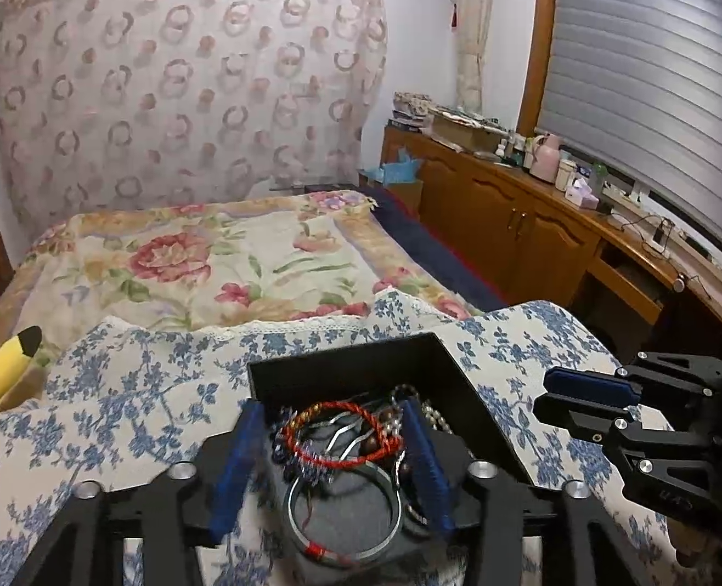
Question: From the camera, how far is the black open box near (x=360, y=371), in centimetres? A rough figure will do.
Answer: 22

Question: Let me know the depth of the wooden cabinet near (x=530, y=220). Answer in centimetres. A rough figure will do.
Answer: 130

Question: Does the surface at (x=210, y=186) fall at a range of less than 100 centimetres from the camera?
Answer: No.

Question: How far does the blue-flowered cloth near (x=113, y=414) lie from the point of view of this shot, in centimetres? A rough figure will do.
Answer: 19

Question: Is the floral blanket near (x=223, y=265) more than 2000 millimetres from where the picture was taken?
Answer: No.

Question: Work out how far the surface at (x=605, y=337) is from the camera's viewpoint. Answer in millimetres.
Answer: 1179

